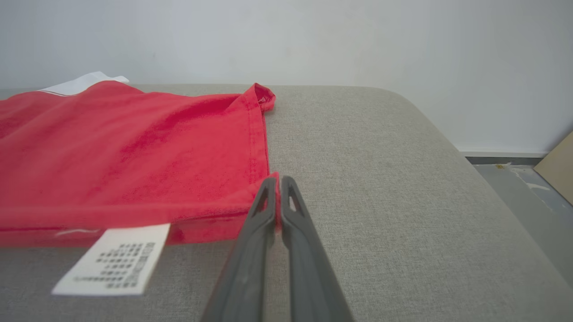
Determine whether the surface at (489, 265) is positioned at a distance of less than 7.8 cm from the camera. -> Nope
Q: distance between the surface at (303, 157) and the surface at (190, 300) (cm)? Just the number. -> 16.3
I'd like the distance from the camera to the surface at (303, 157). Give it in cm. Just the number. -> 24.5
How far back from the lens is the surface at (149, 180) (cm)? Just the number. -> 19.1
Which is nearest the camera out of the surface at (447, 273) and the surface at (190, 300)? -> surface at (190, 300)
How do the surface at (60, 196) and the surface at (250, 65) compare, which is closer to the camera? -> surface at (60, 196)
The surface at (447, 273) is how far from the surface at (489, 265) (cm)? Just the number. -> 4.6
